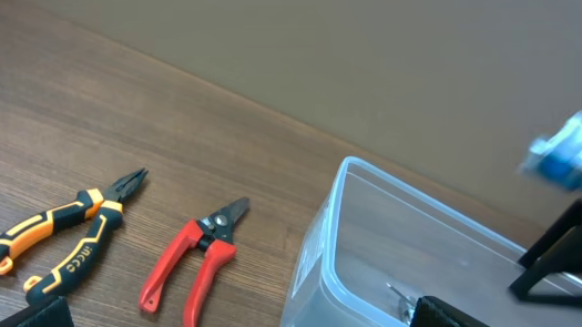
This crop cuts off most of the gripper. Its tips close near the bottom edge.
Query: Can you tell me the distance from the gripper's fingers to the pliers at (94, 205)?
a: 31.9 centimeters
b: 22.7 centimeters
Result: b: 22.7 centimeters
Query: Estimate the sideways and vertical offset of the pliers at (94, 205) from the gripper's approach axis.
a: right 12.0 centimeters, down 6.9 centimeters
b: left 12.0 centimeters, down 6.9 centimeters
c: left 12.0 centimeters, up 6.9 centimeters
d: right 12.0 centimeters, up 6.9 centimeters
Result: b: left 12.0 centimeters, down 6.9 centimeters
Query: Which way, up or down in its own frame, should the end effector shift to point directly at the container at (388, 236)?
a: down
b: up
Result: a: down
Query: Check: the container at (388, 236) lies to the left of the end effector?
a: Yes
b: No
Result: b: No
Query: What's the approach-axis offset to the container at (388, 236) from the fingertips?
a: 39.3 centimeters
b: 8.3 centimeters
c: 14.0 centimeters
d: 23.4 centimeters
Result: d: 23.4 centimeters
